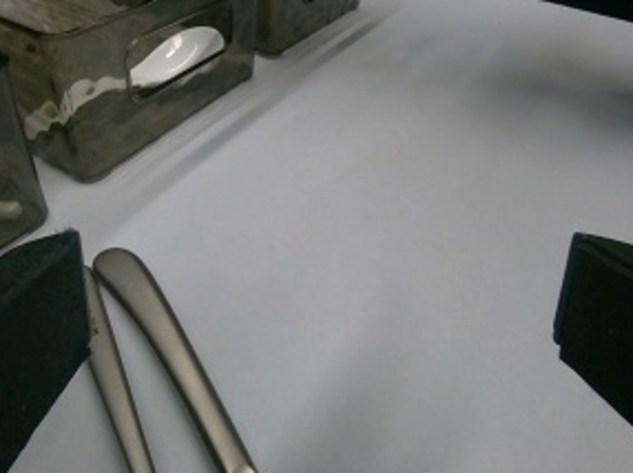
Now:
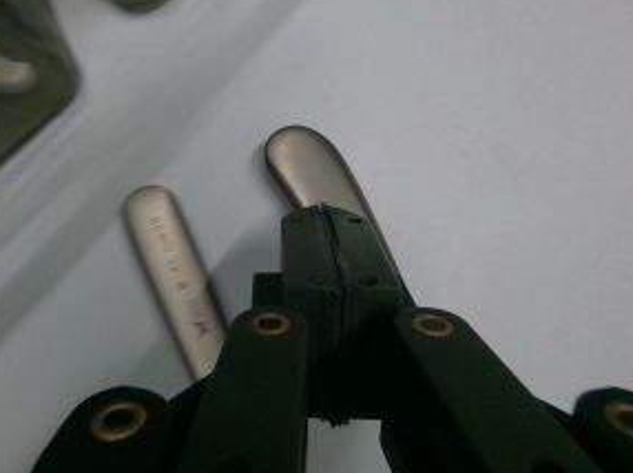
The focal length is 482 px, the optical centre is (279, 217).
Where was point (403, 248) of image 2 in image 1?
[227, 302]
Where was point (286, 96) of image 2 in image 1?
[167, 224]
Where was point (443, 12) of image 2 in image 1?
[269, 180]
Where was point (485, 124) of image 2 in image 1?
[287, 237]
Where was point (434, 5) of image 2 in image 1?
[264, 177]
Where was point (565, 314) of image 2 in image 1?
[325, 337]
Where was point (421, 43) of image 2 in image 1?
[253, 196]
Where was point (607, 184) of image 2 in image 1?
[360, 267]
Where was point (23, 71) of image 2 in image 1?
[14, 206]
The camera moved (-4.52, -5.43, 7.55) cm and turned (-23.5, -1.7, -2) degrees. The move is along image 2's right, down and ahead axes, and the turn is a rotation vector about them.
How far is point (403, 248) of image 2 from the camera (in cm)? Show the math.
Match in image 1: (227, 302)
Lens distortion: small
Corrected for the turn = (227, 302) rotated by (23.5, 1.7, 2) degrees = (242, 100)
Shift in x = 242 - 403 = -161 px
Pixels from centre = 242 - 279 = -37 px
Depth = (focal length * move right - pixels from centre * move ahead) / shift = (482 * (-4.52) - (-37) * 7.55) / (-161) = (-2178.64 - (-279.35)) / (-161) = -1899.29 / (-161) = 11.8 cm
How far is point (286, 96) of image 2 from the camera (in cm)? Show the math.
Match in image 1: (167, 224)
Lens distortion: small
Corrected for the turn = (167, 224) rotated by (23.5, 1.7, 2) degrees = (177, 12)
Shift in x = 177 - 286 = -109 px
Pixels from centre = 177 - 279 = -102 px
Depth = (focal length * move right - pixels from centre * move ahead) / shift = (482 * (-4.52) - (-102) * 7.55) / (-109) = (-2178.64 - (-770.1)) / (-109) = -1408.54 / (-109) = 12.9 cm
